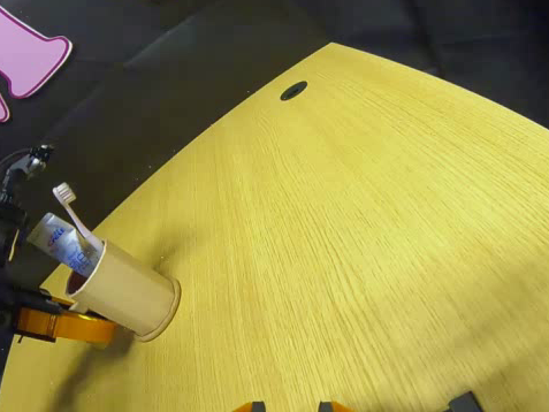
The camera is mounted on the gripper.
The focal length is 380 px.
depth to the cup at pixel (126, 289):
331 mm
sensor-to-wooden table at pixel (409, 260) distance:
219 mm
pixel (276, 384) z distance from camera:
214 mm
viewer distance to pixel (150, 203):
661 mm
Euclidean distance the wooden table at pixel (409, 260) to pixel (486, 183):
80 mm
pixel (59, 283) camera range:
743 mm
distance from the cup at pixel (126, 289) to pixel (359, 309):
228 mm
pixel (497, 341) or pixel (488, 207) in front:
pixel (497, 341)
